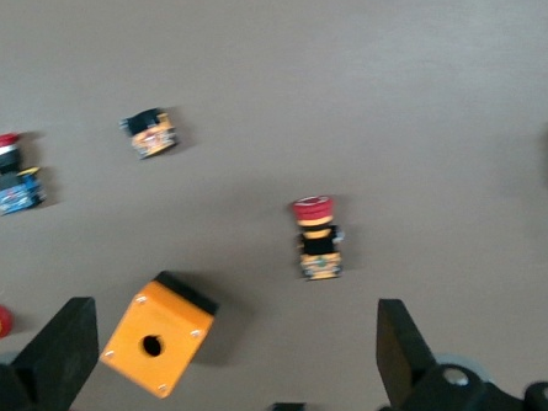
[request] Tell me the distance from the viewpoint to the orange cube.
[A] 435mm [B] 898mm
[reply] A
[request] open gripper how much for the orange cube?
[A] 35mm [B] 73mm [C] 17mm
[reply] B
